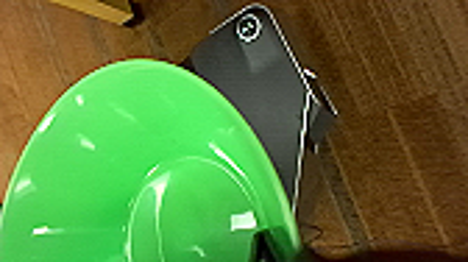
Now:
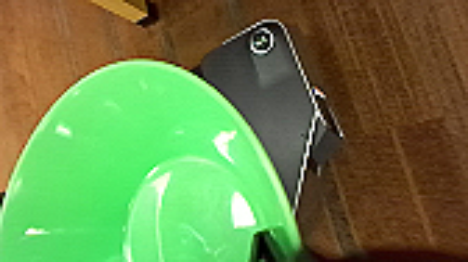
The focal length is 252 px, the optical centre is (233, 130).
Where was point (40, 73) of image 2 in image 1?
[29, 84]
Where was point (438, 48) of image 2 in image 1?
[427, 25]
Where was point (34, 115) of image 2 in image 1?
[29, 126]
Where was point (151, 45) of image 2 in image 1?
[140, 46]
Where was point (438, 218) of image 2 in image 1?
[438, 191]
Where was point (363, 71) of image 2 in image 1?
[355, 55]
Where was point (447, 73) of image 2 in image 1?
[437, 50]
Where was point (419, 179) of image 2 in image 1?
[417, 155]
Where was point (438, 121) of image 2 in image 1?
[432, 96]
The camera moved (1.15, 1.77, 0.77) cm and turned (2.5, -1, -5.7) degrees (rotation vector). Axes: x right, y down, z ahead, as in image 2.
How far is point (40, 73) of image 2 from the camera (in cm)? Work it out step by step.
Same point in image 1: (29, 84)
Lens distortion: small
Without the rotation = (29, 84) rotated by (-2.5, 1, 5.7) degrees = (43, 76)
Disparity in x = 43 − 40 = 3 px, too small to triangulate
Depth ≈ 144.6 cm
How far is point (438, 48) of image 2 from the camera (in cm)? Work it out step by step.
Same point in image 1: (427, 25)
Lens distortion: small
Without the rotation = (427, 25) rotated by (-2.5, 1, 5.7) degrees = (440, 56)
Disparity in y = 56 − 48 = 8 px, too small to triangulate
Depth ≈ 62.6 cm
